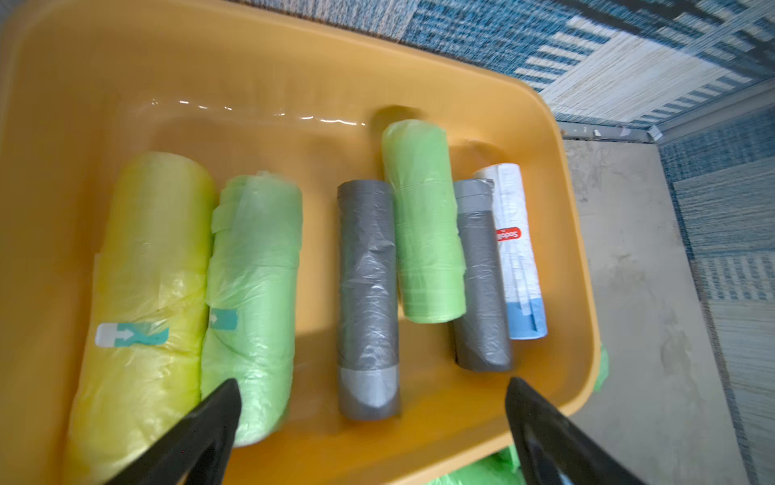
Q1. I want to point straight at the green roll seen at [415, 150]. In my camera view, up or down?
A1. up

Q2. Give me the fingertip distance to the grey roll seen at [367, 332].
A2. about 6.9 centimetres

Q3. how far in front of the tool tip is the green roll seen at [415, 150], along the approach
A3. about 13.8 centimetres

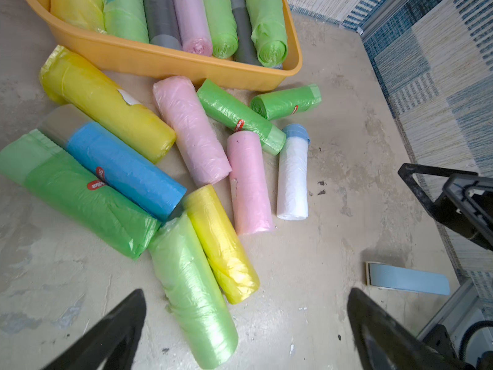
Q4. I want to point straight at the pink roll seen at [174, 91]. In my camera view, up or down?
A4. up

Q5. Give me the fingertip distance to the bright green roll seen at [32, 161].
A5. about 21.9 centimetres

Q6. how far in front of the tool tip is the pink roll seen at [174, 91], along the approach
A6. about 21.2 centimetres

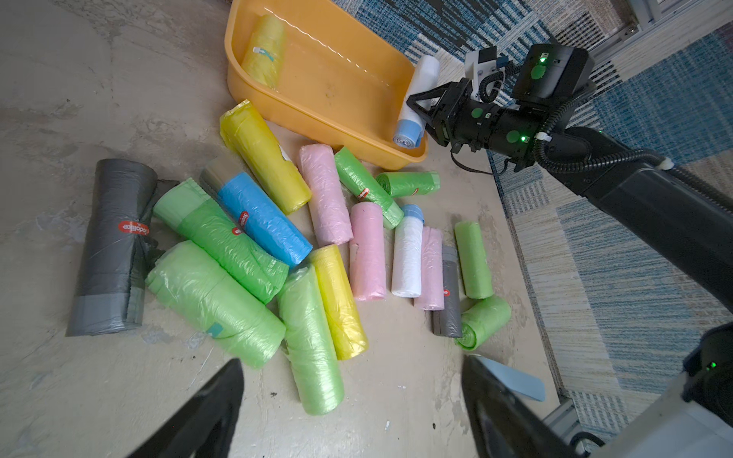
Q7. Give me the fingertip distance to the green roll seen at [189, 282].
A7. about 20.0 centimetres

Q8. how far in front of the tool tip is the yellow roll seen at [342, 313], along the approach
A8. about 16.8 centimetres

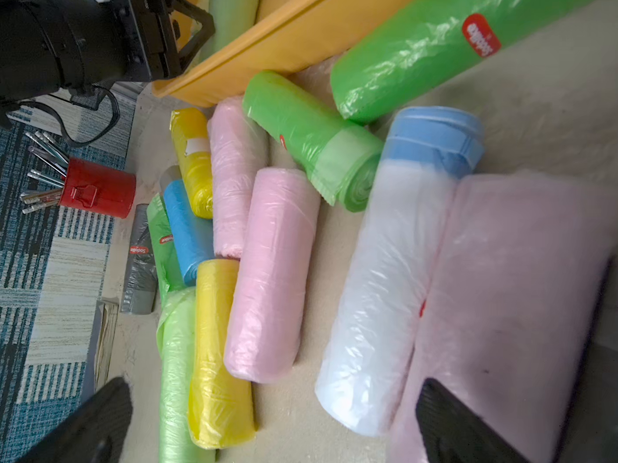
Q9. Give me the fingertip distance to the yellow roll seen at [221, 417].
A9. about 15.3 centimetres

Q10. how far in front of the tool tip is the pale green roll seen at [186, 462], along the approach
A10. about 7.3 centimetres

